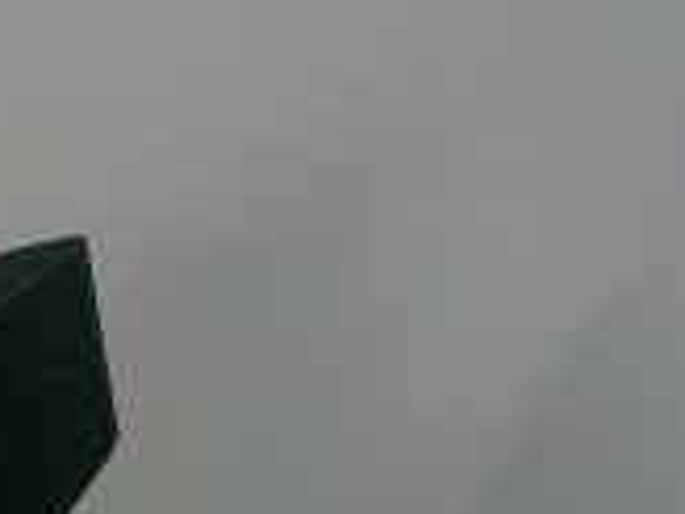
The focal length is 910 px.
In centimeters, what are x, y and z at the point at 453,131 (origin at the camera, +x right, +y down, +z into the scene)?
(2.8, -3.0, 22.1)

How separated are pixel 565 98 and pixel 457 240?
5.0 centimetres

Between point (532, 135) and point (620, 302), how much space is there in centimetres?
5.0

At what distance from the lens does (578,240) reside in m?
0.198

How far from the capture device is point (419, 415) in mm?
181

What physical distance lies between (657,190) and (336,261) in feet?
0.247

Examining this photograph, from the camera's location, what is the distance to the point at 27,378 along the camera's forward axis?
0.249 ft

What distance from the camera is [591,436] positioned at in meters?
0.172

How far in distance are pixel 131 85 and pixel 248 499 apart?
0.118 m

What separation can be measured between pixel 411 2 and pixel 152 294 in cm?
10.6

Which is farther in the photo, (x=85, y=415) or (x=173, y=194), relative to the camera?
(x=173, y=194)

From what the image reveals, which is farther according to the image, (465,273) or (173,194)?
(173,194)

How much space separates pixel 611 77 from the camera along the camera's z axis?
22.3cm

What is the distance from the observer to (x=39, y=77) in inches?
9.91

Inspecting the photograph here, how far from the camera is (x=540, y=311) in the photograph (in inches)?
7.47

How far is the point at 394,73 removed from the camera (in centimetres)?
23.4

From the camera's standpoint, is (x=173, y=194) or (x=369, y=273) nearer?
(x=369, y=273)

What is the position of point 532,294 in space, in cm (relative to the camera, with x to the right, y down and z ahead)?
(4.1, 0.8, 19.2)

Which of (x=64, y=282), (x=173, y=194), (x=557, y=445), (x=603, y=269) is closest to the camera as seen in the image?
(x=64, y=282)

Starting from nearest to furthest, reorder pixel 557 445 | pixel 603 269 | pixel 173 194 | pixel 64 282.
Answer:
pixel 64 282
pixel 557 445
pixel 603 269
pixel 173 194

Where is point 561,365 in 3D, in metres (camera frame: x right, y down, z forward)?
(0.045, 0.022, 0.182)

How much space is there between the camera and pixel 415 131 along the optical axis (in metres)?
0.223

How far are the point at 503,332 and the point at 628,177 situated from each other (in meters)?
0.050
